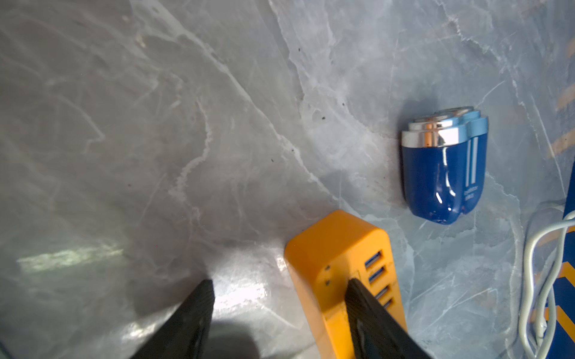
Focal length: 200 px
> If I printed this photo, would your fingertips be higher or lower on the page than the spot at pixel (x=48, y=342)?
In the photo, the fingertips appear higher than the spot at pixel (x=48, y=342).
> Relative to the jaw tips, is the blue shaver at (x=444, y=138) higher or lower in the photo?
In the photo, the blue shaver at (x=444, y=138) appears higher than the jaw tips.
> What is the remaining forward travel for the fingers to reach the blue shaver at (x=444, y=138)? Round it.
About 0.05 meters along the axis.
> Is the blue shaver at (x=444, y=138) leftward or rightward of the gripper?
From what I can see, right.
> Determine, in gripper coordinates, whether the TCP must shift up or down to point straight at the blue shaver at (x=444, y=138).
Move up.
